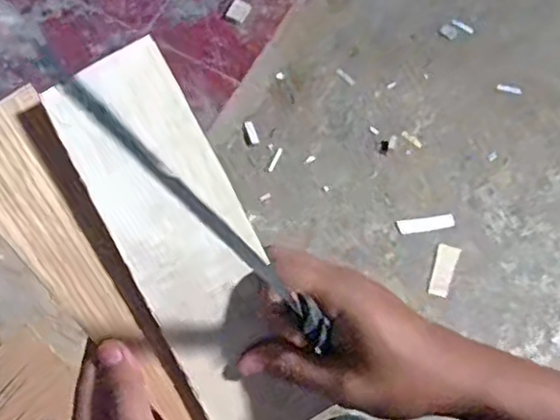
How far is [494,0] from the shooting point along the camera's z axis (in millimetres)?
1878

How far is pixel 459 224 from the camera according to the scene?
5.244 ft

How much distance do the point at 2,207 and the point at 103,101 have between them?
0.075 meters

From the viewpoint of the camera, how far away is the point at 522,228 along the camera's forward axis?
5.281 ft

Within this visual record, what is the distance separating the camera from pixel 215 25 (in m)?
1.653

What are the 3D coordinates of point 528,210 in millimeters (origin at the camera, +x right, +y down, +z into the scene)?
(610, 8, 1623)

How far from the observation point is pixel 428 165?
1666 millimetres

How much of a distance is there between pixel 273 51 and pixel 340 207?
448mm

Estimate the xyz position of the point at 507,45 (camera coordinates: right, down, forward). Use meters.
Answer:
(0.612, -0.439, 1.822)

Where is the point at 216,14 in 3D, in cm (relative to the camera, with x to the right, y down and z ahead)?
(-17.5, -50.6, 166.7)

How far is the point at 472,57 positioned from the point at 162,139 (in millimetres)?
1593

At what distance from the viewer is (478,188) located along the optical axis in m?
1.647

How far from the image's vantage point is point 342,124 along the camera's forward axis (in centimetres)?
169.8

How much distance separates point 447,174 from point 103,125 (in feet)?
4.710

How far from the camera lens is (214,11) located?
1672 mm

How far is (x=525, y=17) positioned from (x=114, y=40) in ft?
3.739

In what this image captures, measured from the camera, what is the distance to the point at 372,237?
1.574 meters

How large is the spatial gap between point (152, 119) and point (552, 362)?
1.460 metres
